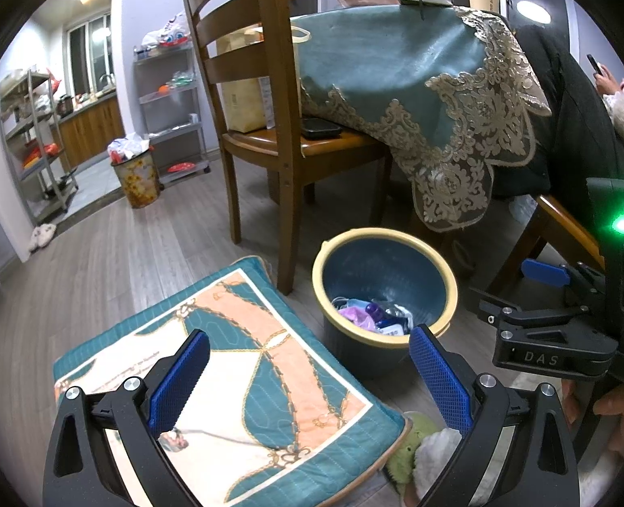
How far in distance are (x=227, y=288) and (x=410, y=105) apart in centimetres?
47.5

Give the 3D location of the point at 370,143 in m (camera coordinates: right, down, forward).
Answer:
(0.136, -0.255, 0.528)

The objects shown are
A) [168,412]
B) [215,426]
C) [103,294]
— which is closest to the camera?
[168,412]

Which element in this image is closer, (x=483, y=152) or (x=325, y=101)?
(x=483, y=152)

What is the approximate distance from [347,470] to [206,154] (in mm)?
1635

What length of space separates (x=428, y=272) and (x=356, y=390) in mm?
286

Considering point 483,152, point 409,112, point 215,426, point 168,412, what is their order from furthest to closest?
1. point 409,112
2. point 483,152
3. point 215,426
4. point 168,412

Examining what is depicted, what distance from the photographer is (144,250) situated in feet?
2.814

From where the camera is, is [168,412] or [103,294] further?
[103,294]

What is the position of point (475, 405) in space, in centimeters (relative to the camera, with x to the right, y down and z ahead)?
(5.6, 5.1, 5.9)

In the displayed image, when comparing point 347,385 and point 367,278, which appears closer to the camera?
point 347,385

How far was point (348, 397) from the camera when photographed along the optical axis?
0.288m

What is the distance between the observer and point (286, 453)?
0.759ft

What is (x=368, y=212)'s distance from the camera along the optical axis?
1.029 metres

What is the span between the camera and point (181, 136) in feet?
4.040

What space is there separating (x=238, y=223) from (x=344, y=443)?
74.5cm

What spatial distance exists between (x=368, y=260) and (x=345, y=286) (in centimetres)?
8.4

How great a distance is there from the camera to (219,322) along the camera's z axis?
37.6cm

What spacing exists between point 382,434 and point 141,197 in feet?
4.606

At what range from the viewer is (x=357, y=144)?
1.685 ft

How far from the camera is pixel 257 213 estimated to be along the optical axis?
1028 mm

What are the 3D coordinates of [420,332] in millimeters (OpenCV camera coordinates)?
(52, 38, 107)

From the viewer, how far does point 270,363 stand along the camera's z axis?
0.328m
